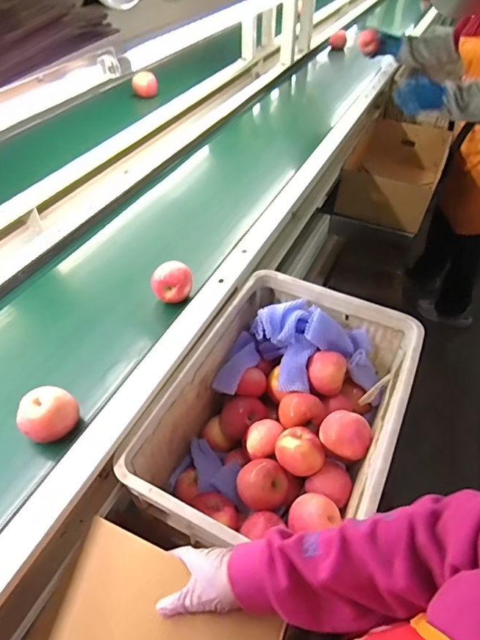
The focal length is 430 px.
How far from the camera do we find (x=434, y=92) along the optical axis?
49.71 inches

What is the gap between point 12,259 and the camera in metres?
1.03

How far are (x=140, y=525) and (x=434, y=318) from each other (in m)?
1.66

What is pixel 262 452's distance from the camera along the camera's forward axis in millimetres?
741

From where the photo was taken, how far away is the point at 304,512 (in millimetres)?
646

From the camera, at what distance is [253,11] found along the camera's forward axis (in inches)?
71.04

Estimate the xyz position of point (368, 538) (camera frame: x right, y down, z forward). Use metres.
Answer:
(0.115, 0.195, 0.381)

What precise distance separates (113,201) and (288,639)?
98.0 centimetres

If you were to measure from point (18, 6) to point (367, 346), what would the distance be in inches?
29.40

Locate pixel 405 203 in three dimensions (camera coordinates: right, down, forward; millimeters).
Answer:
(537, -379, 1419)

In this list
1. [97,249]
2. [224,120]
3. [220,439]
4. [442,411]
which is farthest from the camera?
[442,411]

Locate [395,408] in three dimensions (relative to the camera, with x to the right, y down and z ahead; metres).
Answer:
(0.241, 0.137, 0.671)

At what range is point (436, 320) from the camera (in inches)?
75.95

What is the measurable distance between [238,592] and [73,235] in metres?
0.84

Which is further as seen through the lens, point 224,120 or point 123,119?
point 123,119

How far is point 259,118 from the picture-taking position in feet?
7.13

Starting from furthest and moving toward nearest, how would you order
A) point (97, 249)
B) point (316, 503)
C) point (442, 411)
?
point (442, 411) → point (97, 249) → point (316, 503)

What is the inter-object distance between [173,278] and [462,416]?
1575mm

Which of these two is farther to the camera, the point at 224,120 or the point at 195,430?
the point at 224,120

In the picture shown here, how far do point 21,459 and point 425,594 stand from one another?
2.200ft

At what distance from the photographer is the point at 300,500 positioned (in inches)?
25.98

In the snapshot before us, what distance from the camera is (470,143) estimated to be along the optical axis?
1.53 metres
